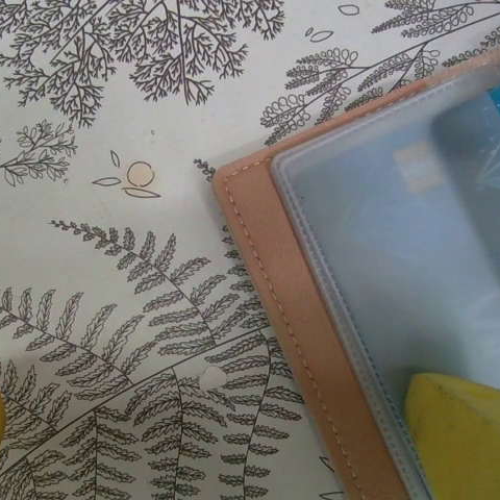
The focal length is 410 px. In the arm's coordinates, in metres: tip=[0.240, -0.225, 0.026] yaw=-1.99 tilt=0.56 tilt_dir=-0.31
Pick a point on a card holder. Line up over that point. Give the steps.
Card holder: pixel (353, 405)
Spot straight below the gripper: (207, 386)
Offset right in the picture ≈ 0.037 m
Offset up in the picture ≈ -0.004 m
Picture right, in the arm's axes = (cos(yaw), sin(yaw)) = (cos(-1.99), sin(-1.99)) = (-0.407, -0.913)
Picture up, in the arm's axes = (-sin(yaw), cos(yaw)) = (0.913, -0.407)
Move = offset right × picture right + offset up × picture up = 0.037 × (-0.407, -0.913) + (-0.004) × (0.913, -0.407) = (-0.019, -0.032) m
New position = tip + move = (0.240, -0.225) + (-0.019, -0.032) = (0.221, -0.257) m
Length of the move = √((-0.019)² + (-0.032)²) = 0.037 m
Lined up before moving (within 0.02 m)? 0.037 ≥ 0.02, so no
